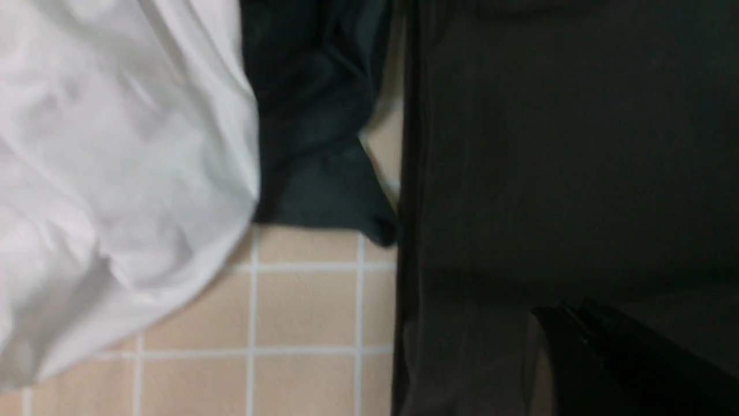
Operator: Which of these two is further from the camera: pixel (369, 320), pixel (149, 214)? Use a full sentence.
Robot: Between pixel (369, 320) and pixel (149, 214), the one lying at greater depth is pixel (369, 320).
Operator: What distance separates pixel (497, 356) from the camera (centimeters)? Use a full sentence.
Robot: Pixel (497, 356) lies at roughly 22.9 centimeters from the camera.
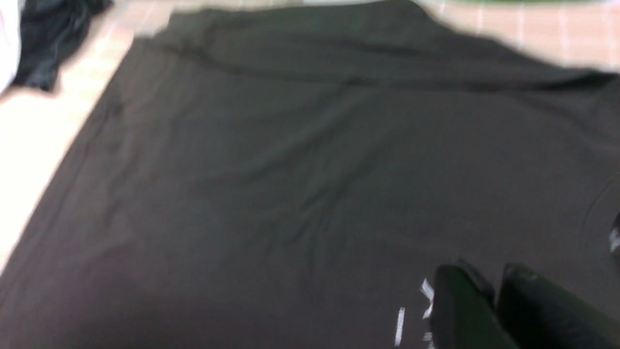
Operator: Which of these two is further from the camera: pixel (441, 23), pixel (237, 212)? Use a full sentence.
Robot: Between pixel (441, 23) and pixel (237, 212), the one lying at greater depth is pixel (441, 23).
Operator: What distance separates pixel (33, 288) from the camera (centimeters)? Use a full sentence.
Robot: Pixel (33, 288) lies at roughly 47.2 centimeters from the camera.
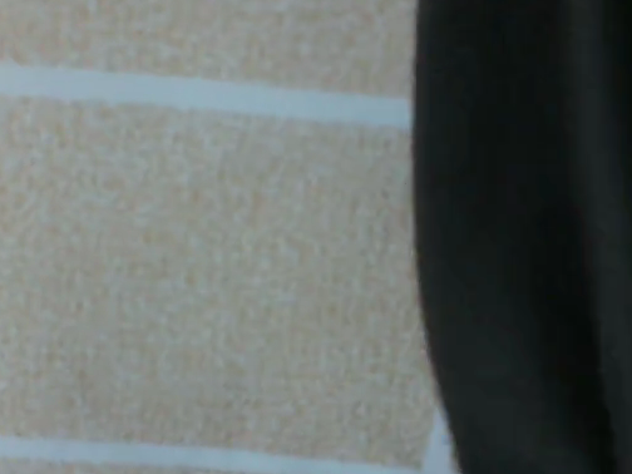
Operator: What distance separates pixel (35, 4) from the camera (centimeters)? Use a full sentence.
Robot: Pixel (35, 4) lies at roughly 9.1 centimeters from the camera.
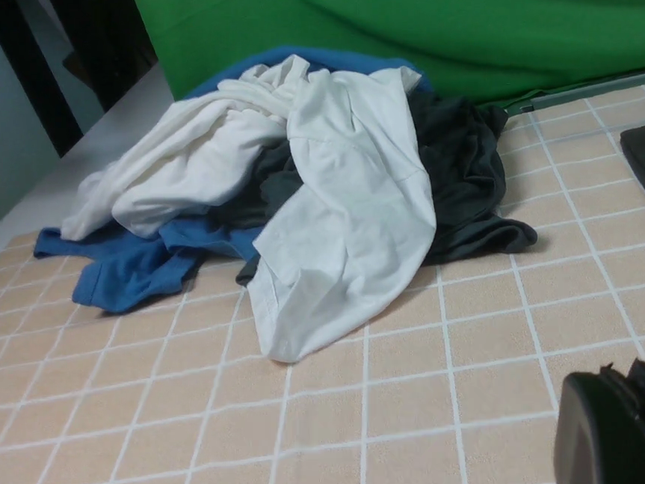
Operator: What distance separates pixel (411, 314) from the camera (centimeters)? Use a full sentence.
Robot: Pixel (411, 314) lies at roughly 40.2 centimeters from the camera.
